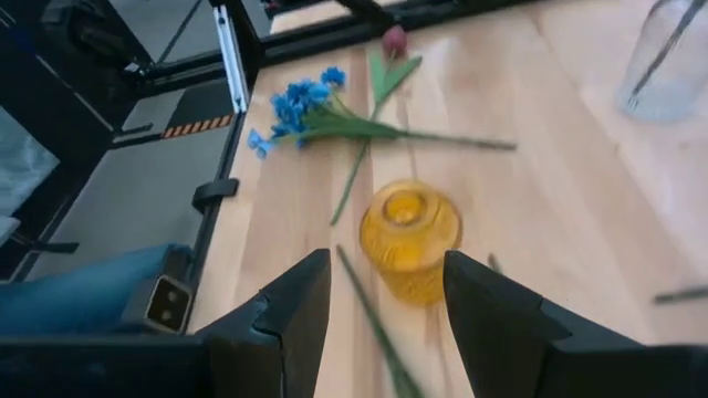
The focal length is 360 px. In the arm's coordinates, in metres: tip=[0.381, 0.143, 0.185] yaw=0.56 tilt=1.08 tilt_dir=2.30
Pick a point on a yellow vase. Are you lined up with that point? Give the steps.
Yellow vase: at (412, 224)
Going straight down, the gripper lands at: (455, 393)
Offset right in the picture ≈ -0.003 m
Offset up in the picture ≈ 0.078 m
Picture right, in the arm's axes = (cos(yaw), sin(yaw)) = (cos(0.56), sin(0.56)) = (0.847, 0.531)
Picture up, in the arm's axes = (-sin(yaw), cos(yaw)) = (-0.531, 0.847)
Move = offset right · picture right + offset up · picture up = -0.003 · (0.847, 0.531) + 0.078 · (-0.531, 0.847) = (-0.044, 0.064) m
Goal = tip + move = (0.381, 0.143) + (-0.044, 0.064) = (0.337, 0.207) m
Length of the move = √((-0.044)² + 0.064²) = 0.078 m
Lined up (within 0.02 m)? 0.078 ≥ 0.02, so no
